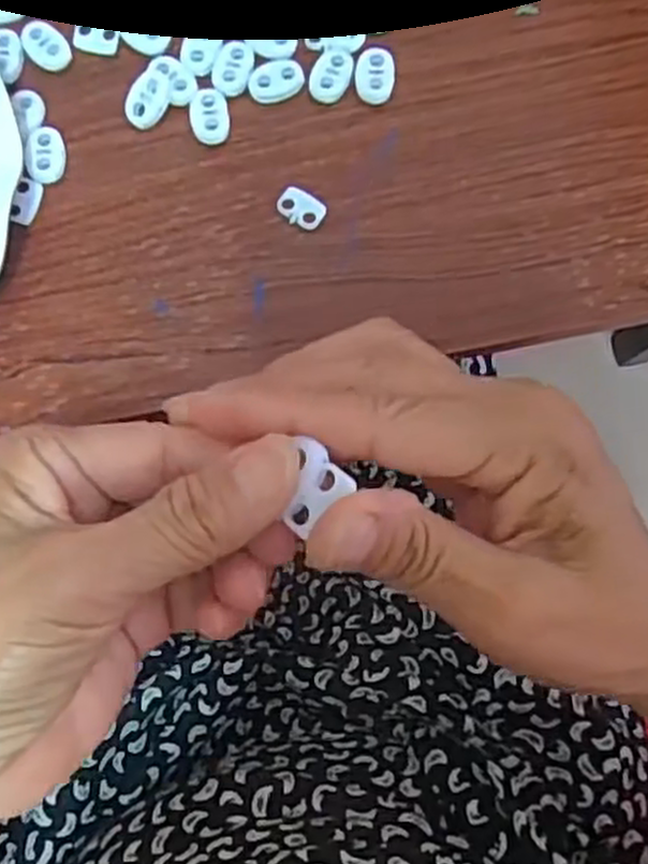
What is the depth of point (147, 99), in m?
0.329
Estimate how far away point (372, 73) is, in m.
0.332
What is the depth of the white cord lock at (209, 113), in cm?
33.3
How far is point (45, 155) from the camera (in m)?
0.329
